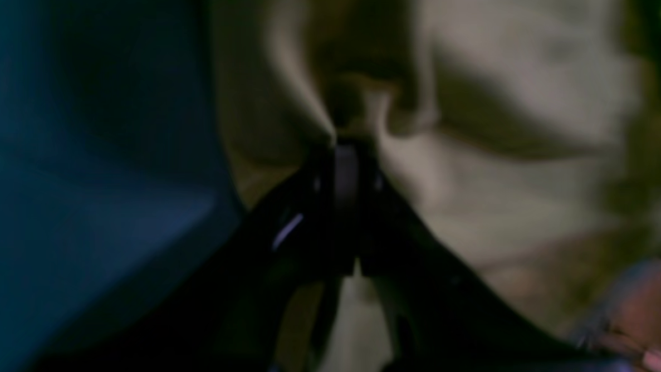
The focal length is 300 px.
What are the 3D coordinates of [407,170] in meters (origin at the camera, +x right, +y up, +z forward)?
(0.037, 0.008, 0.145)

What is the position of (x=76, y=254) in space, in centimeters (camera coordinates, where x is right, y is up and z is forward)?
(-8.9, -2.4, 10.7)

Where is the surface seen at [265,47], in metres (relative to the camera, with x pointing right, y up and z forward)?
(-0.022, 0.048, 0.107)

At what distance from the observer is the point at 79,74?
0.101 metres

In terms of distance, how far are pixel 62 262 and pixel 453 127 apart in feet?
0.556

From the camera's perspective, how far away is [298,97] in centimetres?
11.0

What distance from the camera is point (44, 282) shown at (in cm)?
10.5

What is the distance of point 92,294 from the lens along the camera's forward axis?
111 mm

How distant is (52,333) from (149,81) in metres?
0.097

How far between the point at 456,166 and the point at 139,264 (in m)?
0.149

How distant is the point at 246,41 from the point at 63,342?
12.7 cm

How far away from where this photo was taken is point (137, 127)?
108 mm

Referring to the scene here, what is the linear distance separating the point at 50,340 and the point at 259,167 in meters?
0.097

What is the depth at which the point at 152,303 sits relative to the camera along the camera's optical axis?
0.119 metres

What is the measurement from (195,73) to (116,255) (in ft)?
0.236

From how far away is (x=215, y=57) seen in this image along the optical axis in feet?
0.358

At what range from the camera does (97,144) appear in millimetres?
105

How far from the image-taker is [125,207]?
0.111 metres
